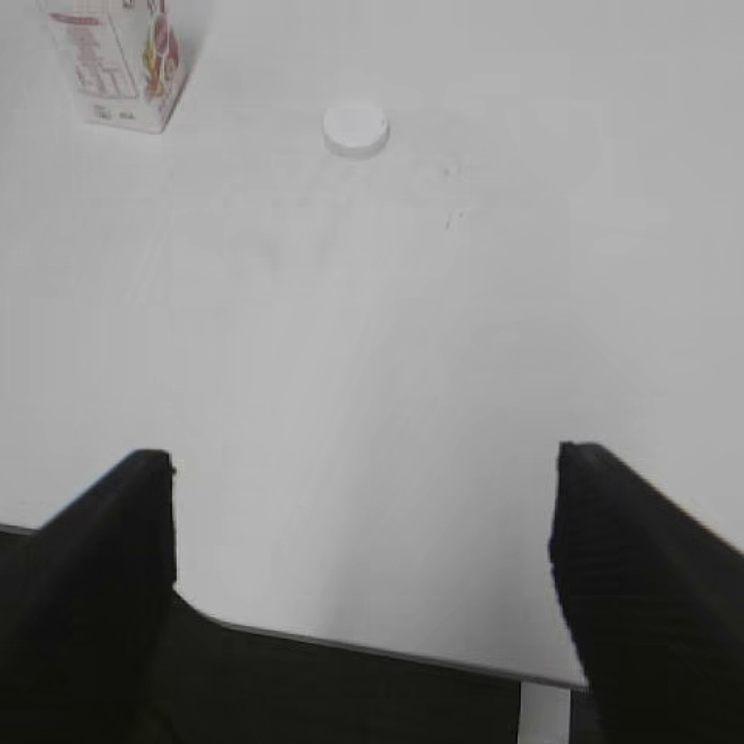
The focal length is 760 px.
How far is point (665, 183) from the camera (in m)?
0.452
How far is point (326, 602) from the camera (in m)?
0.326
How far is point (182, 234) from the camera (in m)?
0.426
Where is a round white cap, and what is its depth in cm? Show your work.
Position in the image: (355, 124)
Endpoints: (324, 129), (388, 129)
Size in the image = 388 − 324 = 64 px
Real size ≈ 3.9 cm
Depth = focal length × real size / size in the image = 760 × 3.9 / 64 = 46.3 cm
